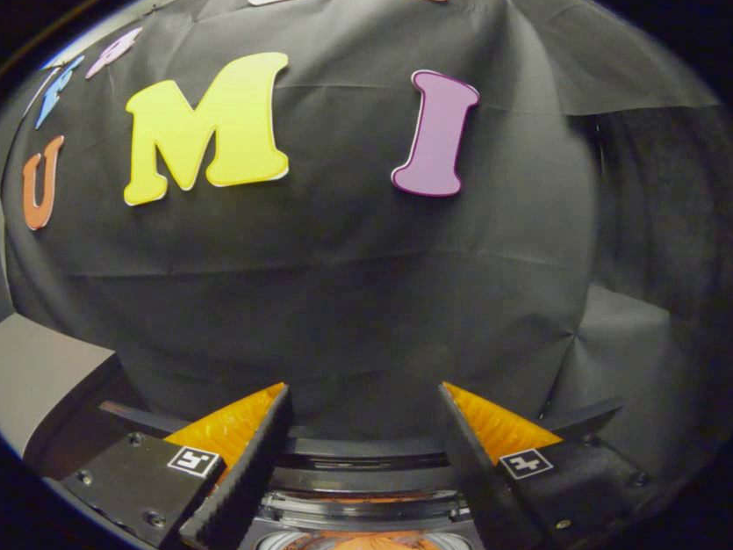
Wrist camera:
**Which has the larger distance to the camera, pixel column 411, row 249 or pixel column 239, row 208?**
Pixel column 411, row 249 is deeper.

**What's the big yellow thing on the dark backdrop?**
A letter M

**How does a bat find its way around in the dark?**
Most bats use echolocation, listening for echoes of their own calls.

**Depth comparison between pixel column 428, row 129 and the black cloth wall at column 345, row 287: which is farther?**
It's the black cloth wall at column 345, row 287.

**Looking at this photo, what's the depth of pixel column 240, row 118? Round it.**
Roughly 0.39 meters.

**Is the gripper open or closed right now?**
The gripper is open.

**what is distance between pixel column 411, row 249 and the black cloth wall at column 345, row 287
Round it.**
Approximately 0.16 meters.

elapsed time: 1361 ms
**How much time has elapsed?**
1361 ms

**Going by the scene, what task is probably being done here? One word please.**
Spelling

